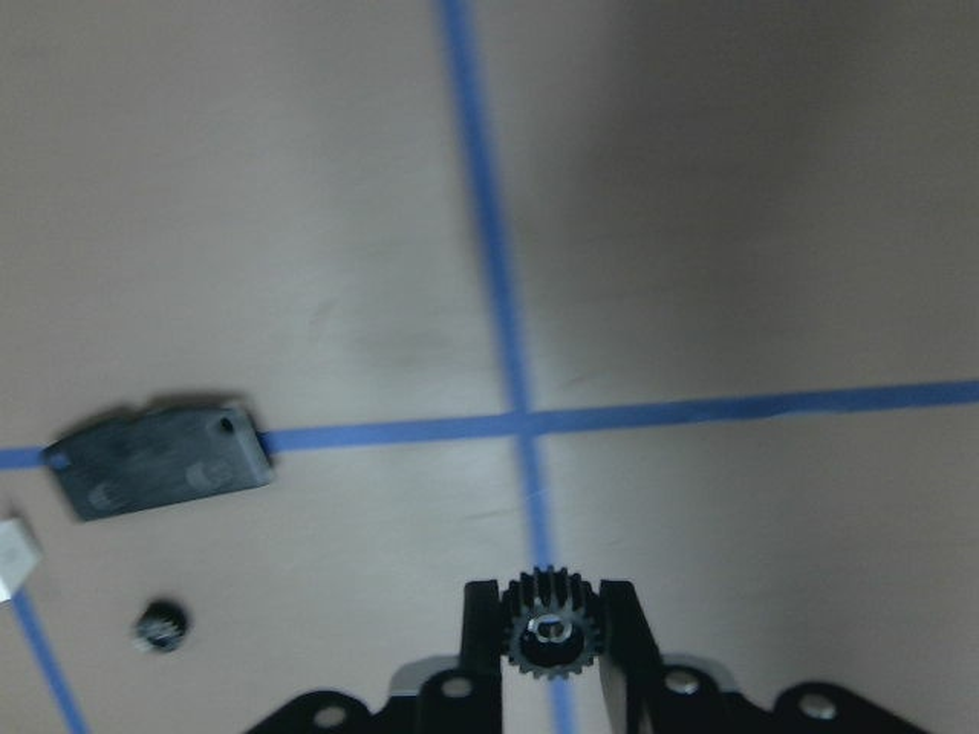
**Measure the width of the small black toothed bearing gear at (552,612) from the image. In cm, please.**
1.9 centimetres

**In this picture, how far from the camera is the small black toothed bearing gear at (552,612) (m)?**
0.144 metres

